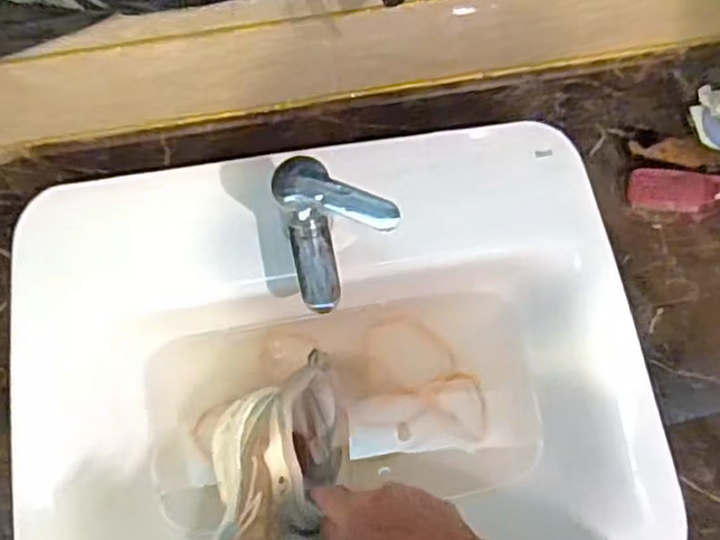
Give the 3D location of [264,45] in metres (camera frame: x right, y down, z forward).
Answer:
(-0.087, -0.205, 0.688)

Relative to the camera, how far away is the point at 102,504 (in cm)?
64.7

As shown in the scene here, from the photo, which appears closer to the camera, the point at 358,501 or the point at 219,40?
the point at 358,501

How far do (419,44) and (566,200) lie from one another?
0.676ft

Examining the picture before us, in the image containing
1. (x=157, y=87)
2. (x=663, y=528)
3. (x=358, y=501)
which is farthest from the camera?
(x=157, y=87)

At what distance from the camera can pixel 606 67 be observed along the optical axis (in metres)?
0.774

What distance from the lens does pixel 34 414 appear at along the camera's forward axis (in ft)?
2.167

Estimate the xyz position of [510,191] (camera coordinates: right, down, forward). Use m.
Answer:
(0.150, -0.077, 0.722)

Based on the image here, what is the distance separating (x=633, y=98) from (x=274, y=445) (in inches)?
21.93

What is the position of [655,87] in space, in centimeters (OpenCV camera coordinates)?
(32.8, -20.1, 80.6)

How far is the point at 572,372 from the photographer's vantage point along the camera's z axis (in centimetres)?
66.8

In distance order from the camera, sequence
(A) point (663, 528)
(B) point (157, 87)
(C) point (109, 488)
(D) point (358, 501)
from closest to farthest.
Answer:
(D) point (358, 501) → (A) point (663, 528) → (C) point (109, 488) → (B) point (157, 87)

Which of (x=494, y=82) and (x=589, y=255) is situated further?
(x=494, y=82)

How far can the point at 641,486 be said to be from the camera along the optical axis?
0.614 metres

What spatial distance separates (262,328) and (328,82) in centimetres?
25.6

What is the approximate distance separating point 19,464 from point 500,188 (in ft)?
1.679

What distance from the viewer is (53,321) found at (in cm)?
68.9

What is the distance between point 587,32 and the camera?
72.8 cm

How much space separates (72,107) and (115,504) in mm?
375

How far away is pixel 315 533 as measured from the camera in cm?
54.9

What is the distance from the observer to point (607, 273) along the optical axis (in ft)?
2.221

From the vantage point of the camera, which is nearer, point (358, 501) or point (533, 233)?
point (358, 501)

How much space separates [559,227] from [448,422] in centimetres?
22.0
